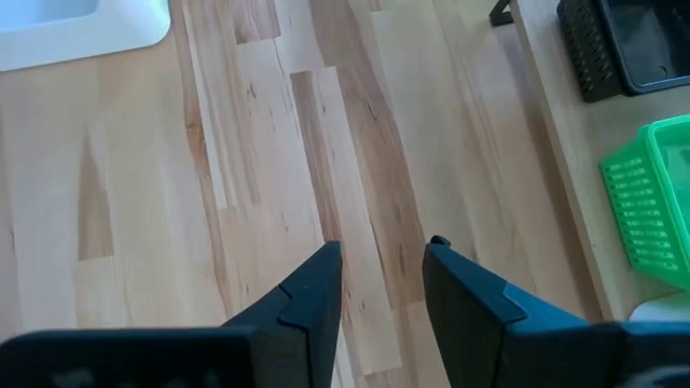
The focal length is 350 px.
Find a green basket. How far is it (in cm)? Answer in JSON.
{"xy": [645, 171], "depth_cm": 23.3}
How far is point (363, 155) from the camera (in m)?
0.323
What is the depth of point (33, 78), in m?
0.320
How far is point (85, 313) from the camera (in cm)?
29.5
